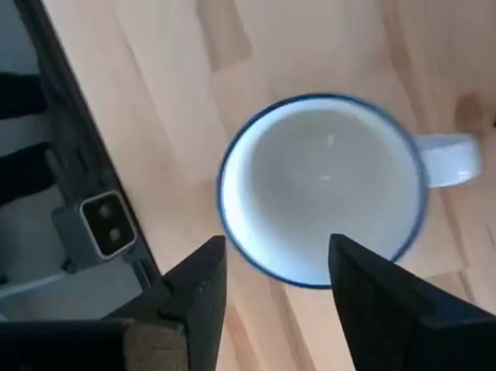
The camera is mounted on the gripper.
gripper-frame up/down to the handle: 23 mm up
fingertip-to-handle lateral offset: 70 mm right
